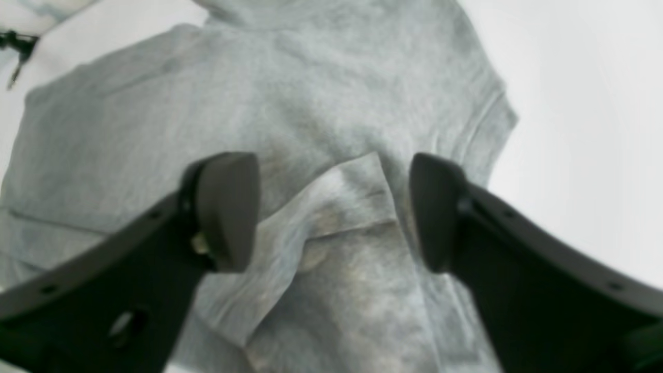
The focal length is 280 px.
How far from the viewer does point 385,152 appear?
0.242 meters

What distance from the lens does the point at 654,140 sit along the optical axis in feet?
0.623

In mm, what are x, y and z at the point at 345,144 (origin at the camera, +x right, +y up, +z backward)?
(11, 38, -253)

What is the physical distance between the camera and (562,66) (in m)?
0.219

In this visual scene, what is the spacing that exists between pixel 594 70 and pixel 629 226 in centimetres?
11.7

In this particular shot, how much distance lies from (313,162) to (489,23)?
194 millimetres

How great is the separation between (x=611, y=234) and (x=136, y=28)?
63.9 cm

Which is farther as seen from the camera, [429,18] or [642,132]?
[429,18]

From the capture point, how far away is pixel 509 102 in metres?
0.230

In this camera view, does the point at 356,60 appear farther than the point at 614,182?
Yes

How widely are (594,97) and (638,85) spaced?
0.027 metres

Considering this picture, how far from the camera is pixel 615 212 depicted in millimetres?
194

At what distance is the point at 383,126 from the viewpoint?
249 mm

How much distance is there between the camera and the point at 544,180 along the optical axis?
211 millimetres

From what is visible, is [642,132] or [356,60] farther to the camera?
[356,60]

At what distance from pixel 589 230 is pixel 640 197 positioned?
0.129 feet

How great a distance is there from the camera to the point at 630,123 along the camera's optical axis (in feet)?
0.648

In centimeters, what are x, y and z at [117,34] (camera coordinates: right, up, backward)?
(-36.1, 25.6, -47.0)

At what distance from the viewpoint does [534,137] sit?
218 millimetres

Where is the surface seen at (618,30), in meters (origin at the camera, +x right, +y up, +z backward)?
(0.214, 0.118, -0.208)

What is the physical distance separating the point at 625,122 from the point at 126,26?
65.4 centimetres
